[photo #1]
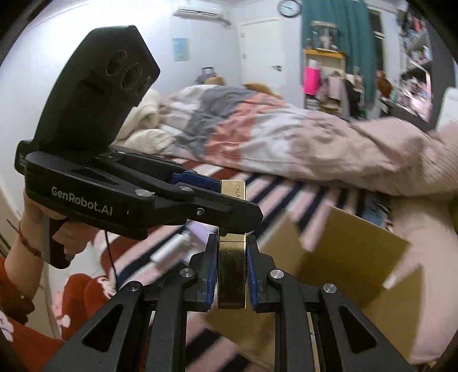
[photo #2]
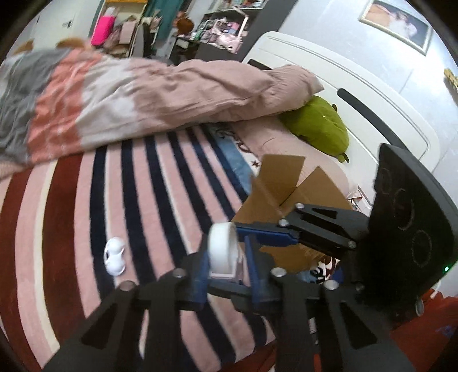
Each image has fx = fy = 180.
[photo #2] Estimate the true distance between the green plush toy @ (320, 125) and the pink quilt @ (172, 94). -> 22.1 inches
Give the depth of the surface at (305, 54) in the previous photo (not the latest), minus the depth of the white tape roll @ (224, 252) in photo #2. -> 66.3 inches
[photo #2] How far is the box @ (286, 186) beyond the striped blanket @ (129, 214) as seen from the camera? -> 2.6 inches
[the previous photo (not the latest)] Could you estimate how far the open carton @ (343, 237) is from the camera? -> 6.9 inches
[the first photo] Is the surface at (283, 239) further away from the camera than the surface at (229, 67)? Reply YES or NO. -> NO
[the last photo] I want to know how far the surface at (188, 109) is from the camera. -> 16.4 inches
